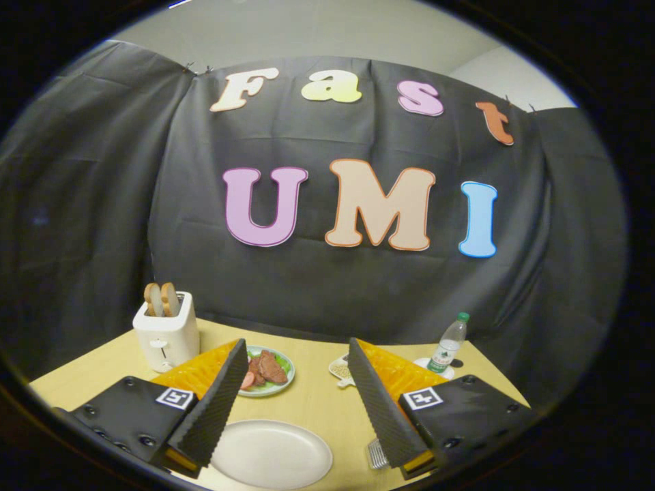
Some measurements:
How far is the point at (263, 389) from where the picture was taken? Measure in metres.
About 0.369 m.
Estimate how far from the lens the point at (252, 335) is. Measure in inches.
Somewhere near 25.0 in.
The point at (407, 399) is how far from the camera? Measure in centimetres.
About 6.4 cm.
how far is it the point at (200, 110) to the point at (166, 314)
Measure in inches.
It's about 34.4 in.
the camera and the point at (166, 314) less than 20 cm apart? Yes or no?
no
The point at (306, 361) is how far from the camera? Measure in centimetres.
I'd say 53.4 cm.
